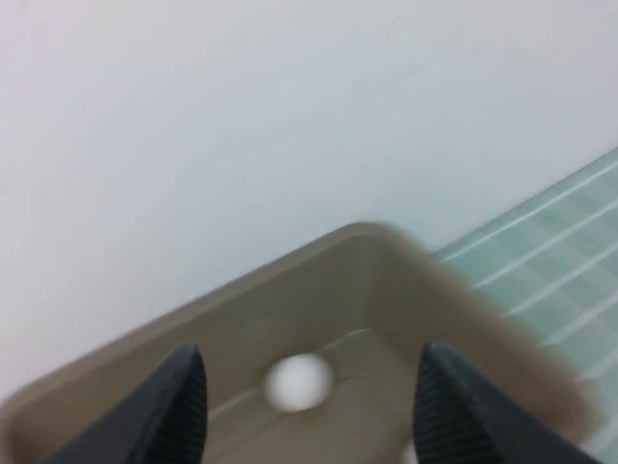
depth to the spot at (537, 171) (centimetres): 52.4
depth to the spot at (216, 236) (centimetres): 35.8
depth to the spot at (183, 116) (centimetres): 29.8
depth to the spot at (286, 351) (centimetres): 42.8
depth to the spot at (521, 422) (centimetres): 8.5
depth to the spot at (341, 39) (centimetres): 32.4
